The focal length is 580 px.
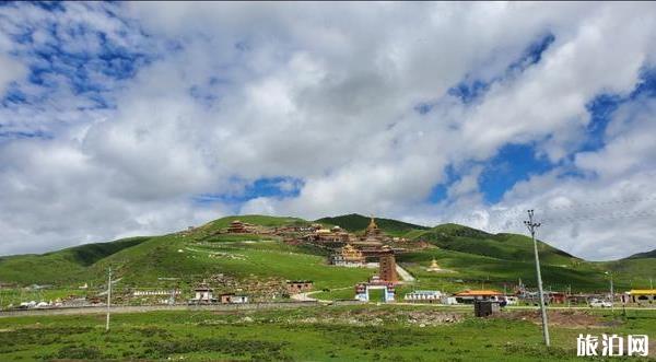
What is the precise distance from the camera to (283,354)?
50.5m

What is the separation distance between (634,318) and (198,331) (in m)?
55.2

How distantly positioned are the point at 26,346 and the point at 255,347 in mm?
25568

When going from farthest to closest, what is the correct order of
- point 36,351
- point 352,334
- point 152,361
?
point 352,334
point 36,351
point 152,361

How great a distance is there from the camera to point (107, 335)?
7000cm

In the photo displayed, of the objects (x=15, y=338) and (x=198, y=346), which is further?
(x=15, y=338)

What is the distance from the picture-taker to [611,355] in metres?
45.8

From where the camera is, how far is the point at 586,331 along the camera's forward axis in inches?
2504

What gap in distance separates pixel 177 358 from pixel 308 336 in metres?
20.0

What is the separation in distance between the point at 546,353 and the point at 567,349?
11.7 feet

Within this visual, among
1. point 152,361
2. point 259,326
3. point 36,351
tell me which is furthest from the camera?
point 259,326

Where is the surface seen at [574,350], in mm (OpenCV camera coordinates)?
(20850, 14331, 48875)

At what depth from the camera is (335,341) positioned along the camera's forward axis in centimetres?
6012

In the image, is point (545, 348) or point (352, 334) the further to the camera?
point (352, 334)

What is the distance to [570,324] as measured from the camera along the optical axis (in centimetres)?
7094

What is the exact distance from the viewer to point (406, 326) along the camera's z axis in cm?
7725

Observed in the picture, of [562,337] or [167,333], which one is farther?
[167,333]

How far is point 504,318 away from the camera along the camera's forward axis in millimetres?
79938

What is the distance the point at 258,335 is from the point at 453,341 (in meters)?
22.9

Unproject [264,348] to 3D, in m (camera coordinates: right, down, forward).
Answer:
(-6.06, 15.86, 54.78)

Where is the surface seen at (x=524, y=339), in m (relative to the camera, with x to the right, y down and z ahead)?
(20.13, 16.26, 59.28)

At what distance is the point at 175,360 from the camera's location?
47219 millimetres

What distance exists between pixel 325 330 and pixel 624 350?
34872 mm
